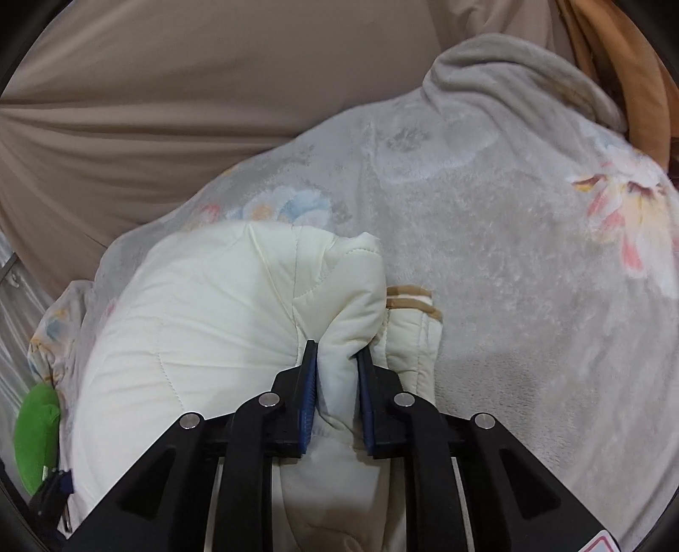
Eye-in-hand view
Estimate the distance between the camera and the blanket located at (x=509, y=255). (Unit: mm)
173 mm, roughly.
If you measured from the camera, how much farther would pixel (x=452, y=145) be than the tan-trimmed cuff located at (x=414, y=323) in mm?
Something like 143 mm.
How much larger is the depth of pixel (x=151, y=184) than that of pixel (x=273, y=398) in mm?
Pixel (x=151, y=184) is farther by 368 mm.
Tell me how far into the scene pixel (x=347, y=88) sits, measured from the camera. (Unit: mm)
Depth: 380 mm.
